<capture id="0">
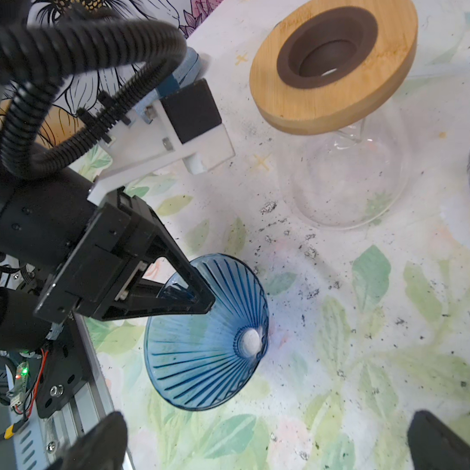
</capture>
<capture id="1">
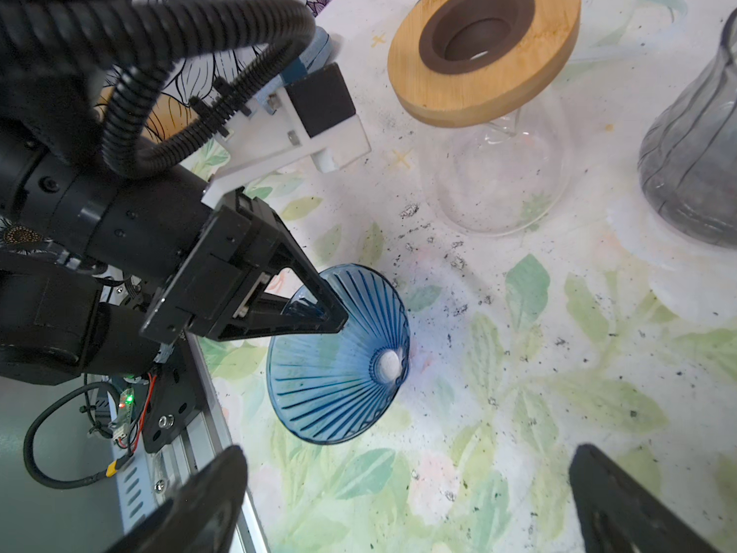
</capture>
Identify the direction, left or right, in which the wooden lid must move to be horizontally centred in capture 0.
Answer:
left
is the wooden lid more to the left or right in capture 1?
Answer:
right
